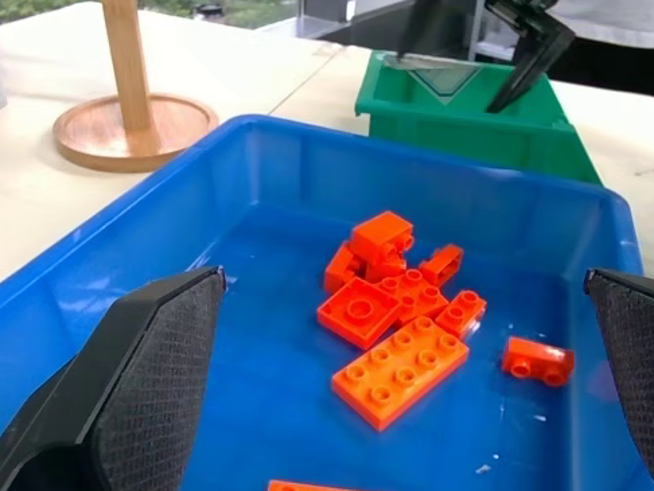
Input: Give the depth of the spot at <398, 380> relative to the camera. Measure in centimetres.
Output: around 22.6 centimetres
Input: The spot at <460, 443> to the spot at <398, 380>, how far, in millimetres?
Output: around 36 millimetres
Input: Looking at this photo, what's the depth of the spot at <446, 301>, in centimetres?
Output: around 27.0 centimetres
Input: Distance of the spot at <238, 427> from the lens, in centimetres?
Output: around 21.9 centimetres
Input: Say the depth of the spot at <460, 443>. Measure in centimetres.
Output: around 21.4 centimetres
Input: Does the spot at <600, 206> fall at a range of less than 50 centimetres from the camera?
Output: yes
